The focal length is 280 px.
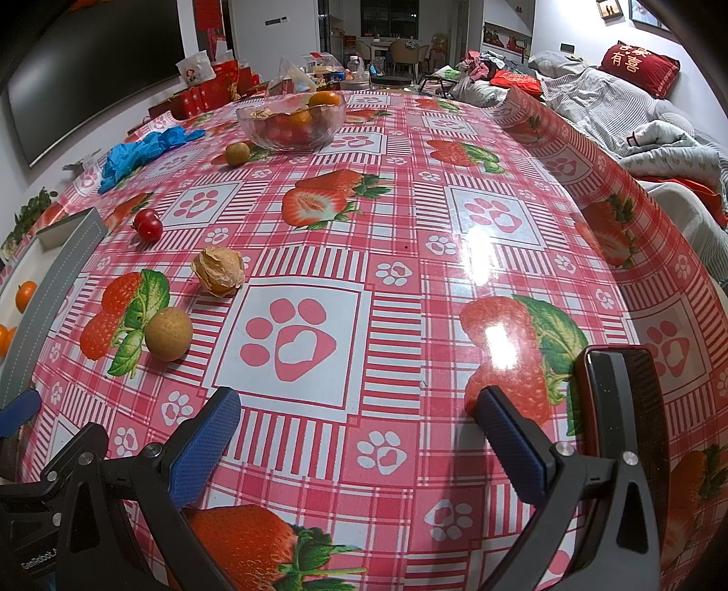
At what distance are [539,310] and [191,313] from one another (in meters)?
0.201

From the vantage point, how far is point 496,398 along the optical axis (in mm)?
93

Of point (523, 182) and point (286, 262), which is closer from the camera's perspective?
point (286, 262)

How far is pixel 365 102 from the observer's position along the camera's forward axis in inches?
15.67

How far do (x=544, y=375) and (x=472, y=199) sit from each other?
0.150m

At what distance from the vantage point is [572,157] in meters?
0.225

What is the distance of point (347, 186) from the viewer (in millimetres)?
210

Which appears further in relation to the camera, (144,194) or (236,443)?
(144,194)

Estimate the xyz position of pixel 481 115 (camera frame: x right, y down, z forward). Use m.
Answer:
(0.228, -0.357, 0.380)

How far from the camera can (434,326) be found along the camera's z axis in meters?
0.134

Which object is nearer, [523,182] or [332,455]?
[332,455]

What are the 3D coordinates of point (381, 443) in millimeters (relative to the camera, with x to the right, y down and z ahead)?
(10, 53, 102)

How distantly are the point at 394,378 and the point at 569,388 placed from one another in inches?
3.70

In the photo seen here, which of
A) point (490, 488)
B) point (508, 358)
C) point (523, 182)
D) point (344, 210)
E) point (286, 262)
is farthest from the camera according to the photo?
point (523, 182)

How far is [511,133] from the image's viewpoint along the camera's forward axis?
0.320 meters

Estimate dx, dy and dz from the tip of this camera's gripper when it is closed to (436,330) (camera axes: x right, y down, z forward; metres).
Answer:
(0.038, -0.027, 0.003)

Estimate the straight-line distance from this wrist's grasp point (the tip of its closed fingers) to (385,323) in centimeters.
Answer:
3.4

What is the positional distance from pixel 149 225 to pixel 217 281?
0.115 m

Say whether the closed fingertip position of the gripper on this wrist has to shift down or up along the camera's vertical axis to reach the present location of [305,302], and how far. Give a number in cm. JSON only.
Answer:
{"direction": "up", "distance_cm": 4.1}

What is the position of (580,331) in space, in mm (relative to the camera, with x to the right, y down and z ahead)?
(134, 12, 127)

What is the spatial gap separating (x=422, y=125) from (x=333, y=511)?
0.420 meters

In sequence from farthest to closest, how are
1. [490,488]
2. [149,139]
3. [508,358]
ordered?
[149,139] > [508,358] > [490,488]

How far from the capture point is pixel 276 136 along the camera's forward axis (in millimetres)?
240

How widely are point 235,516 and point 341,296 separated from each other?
117 millimetres

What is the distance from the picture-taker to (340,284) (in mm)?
150

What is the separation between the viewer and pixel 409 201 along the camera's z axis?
0.196 metres

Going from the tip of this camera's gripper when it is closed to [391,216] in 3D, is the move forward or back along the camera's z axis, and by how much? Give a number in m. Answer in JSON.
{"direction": "forward", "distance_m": 0.057}
